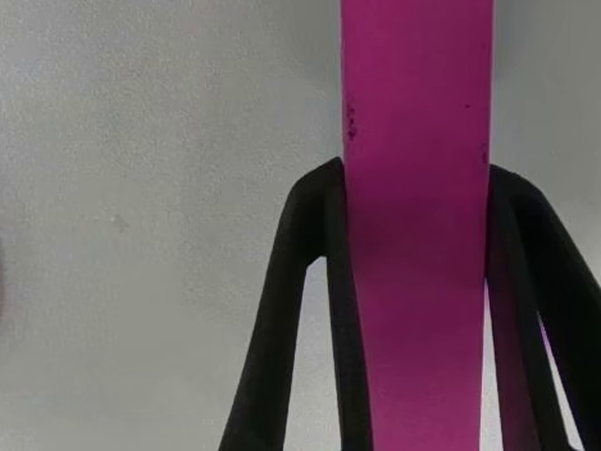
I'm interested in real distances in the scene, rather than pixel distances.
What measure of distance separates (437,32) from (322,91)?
0.111 feet

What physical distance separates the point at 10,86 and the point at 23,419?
7.1 centimetres

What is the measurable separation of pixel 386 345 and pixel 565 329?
31 mm

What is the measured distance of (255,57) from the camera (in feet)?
0.431

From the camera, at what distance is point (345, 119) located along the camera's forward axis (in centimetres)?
10.9

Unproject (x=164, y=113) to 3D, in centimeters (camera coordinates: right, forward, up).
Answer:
(-2.2, 13.7, 1.8)

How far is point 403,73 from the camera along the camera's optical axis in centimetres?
10.5

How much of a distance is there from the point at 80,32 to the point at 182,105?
0.019 m

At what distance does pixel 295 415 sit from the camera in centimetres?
16.4

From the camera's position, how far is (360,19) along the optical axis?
4.04 inches

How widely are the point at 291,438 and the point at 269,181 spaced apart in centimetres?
5.7

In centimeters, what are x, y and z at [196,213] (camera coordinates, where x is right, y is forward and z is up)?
(-1.8, 14.5, 0.2)

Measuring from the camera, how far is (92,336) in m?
0.159

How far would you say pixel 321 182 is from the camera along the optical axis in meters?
0.117

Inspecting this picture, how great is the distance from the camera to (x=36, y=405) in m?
0.169

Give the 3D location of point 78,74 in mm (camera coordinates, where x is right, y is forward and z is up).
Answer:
(-35, 135, 24)

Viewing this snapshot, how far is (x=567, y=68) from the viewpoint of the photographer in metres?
0.127
